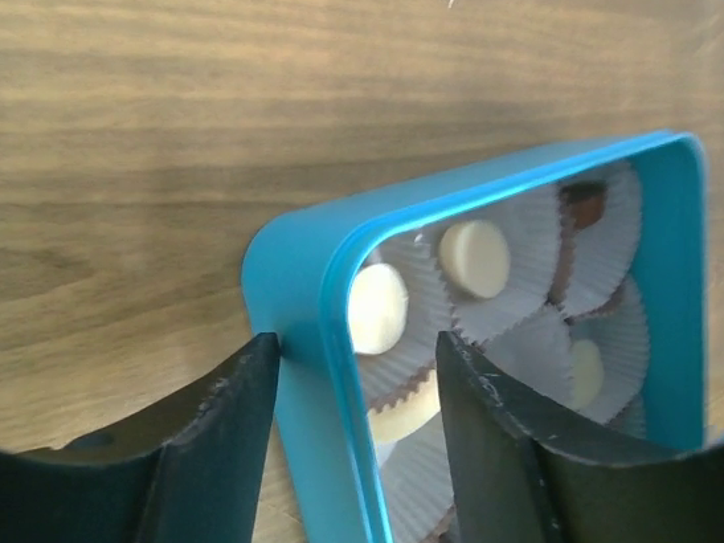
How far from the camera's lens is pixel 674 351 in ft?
0.785

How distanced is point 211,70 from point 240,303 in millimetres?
72

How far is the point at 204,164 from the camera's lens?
0.516 feet

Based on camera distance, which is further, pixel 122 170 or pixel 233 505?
pixel 122 170

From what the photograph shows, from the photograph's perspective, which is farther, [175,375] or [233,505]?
[175,375]

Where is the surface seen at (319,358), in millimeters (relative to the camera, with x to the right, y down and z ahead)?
(-10, 21, 124)

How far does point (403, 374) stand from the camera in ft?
0.575

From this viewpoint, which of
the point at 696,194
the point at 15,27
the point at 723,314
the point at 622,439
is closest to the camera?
the point at 622,439

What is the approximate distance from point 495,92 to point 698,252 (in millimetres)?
110

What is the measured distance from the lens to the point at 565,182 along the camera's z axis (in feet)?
0.685

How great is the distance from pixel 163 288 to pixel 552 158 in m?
0.131

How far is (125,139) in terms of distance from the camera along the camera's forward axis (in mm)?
145

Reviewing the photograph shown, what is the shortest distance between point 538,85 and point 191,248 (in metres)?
0.172

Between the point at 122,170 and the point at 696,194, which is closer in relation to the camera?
the point at 122,170

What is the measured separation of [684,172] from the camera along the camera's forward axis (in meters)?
0.210

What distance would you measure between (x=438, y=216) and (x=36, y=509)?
103 millimetres

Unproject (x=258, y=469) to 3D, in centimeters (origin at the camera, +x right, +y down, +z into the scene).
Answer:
(-2.5, 4.7, 12.2)

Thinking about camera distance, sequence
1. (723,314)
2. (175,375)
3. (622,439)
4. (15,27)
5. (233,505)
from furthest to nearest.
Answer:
(723,314)
(175,375)
(15,27)
(233,505)
(622,439)

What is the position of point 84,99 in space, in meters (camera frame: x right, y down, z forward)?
(-0.074, -0.046, 0.138)

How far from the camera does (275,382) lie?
0.142 metres

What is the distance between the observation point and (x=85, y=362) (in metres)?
0.145

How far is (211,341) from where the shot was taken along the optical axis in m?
0.164

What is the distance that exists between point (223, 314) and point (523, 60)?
170mm
